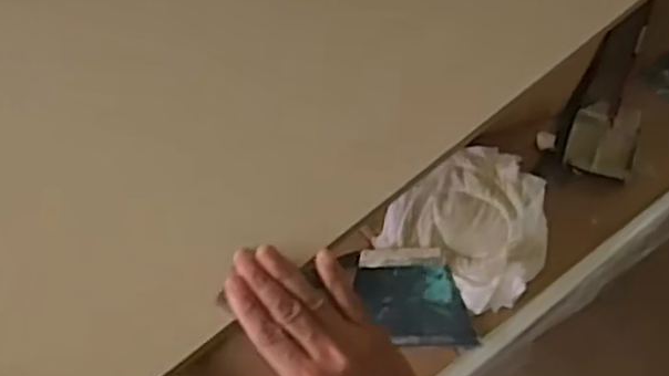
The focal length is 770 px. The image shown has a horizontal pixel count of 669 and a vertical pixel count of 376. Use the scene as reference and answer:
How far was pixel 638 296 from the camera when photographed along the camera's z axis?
1.77 metres

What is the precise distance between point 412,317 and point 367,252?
0.258 feet

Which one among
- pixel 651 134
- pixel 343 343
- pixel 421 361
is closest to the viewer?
pixel 343 343

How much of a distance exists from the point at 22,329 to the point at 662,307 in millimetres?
1422

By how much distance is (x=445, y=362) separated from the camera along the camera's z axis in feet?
2.43

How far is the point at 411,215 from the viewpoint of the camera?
801 millimetres

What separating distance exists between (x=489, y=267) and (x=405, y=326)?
3.98 inches

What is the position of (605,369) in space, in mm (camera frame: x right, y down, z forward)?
(467, 314, 1328)

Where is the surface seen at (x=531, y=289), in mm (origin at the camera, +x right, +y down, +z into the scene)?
(195, 100, 763)

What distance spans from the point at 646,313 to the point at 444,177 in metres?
1.17

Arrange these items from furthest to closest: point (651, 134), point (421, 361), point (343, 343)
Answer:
point (651, 134)
point (421, 361)
point (343, 343)

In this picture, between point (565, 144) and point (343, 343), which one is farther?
point (565, 144)

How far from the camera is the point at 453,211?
0.80 meters

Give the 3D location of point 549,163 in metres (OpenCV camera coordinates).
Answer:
(0.228, -0.026, 0.814)

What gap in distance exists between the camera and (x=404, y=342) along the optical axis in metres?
0.75

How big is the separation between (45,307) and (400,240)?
1.299ft

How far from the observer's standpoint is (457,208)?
0.80m

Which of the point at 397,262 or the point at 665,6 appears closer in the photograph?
the point at 397,262

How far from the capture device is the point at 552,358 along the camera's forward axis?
1.27 metres

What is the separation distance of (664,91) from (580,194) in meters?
0.18

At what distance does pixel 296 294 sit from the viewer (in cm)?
53.9

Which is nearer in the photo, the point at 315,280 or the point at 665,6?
the point at 315,280

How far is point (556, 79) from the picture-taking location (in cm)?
78.0
